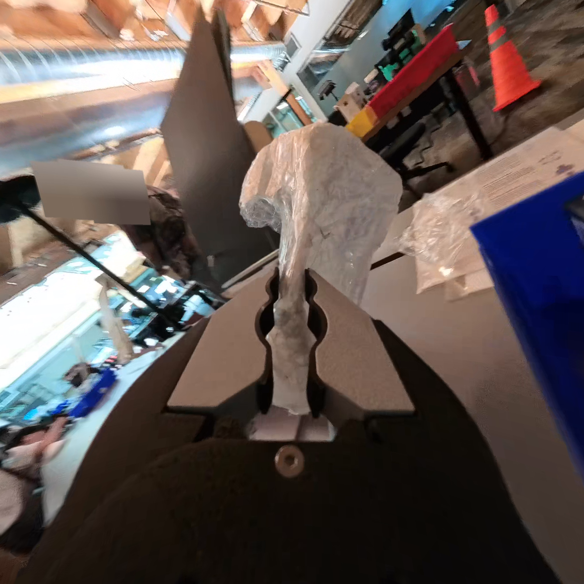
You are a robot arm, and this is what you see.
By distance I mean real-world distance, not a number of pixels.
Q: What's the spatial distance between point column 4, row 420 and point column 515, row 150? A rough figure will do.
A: 642 cm
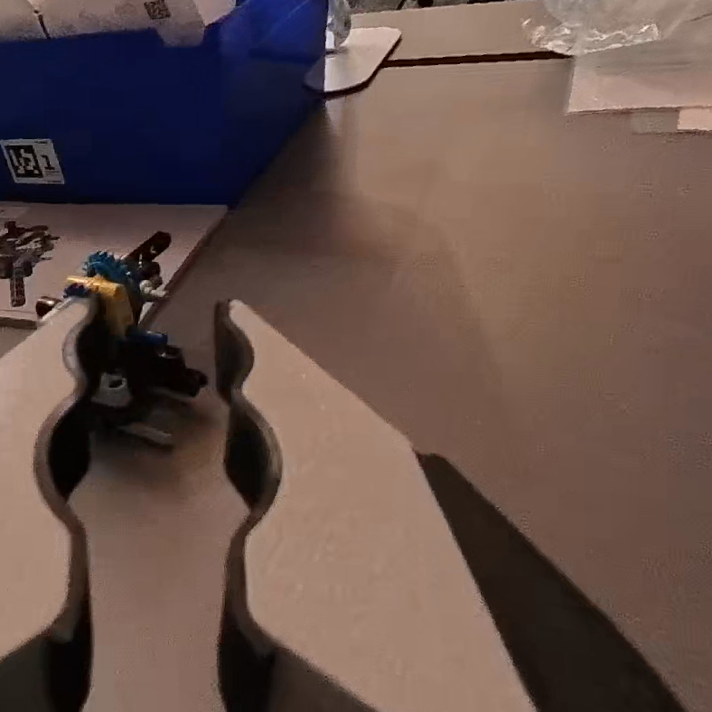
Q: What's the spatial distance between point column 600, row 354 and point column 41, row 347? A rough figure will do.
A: 23 cm
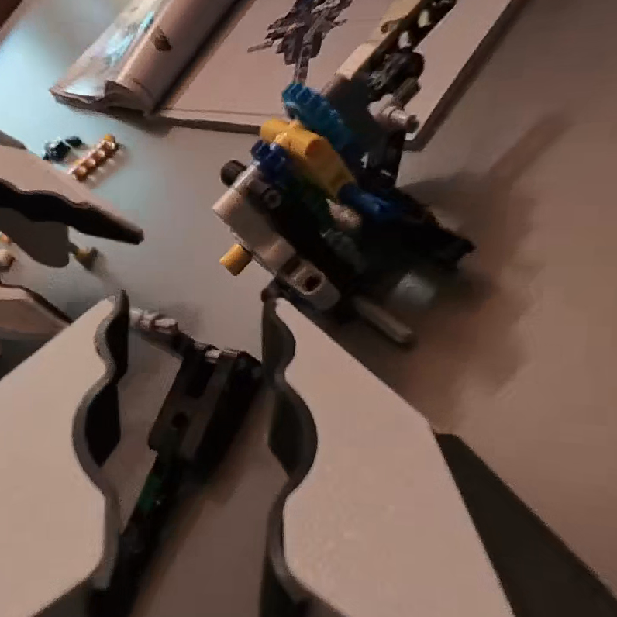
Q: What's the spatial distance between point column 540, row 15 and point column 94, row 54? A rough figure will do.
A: 35 cm
